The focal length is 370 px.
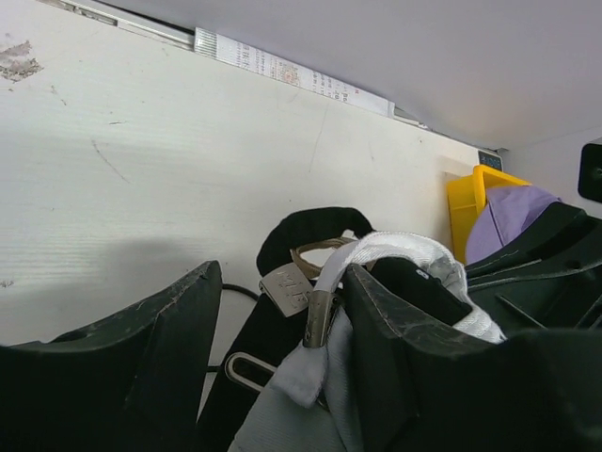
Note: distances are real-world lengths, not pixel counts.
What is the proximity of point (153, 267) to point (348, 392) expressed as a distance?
0.730 feet

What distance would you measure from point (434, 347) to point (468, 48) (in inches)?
18.55

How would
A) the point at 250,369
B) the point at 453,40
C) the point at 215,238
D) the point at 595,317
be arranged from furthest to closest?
the point at 453,40 > the point at 215,238 > the point at 595,317 > the point at 250,369

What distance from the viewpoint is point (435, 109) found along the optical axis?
595 mm

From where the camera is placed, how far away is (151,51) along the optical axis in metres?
0.318

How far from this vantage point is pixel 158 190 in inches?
12.02

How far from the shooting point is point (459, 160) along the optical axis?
650 mm

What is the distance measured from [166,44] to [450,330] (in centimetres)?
34.2

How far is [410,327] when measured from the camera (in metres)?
0.082

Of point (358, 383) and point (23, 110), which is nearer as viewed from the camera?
point (358, 383)

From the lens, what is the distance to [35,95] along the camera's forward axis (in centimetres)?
25.8

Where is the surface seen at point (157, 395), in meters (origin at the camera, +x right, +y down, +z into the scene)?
(-0.031, 0.037, 0.082)

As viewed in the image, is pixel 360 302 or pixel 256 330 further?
pixel 256 330

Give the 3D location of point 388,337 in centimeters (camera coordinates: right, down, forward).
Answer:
(1.9, 2.2, 7.5)

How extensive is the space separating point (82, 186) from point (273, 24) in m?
0.244

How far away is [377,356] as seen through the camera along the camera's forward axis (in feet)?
0.276

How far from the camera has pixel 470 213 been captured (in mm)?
566

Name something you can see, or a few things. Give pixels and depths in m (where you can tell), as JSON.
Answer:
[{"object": "yellow tray", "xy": [465, 202], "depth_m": 0.577}, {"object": "tan strap", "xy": [318, 250]}]
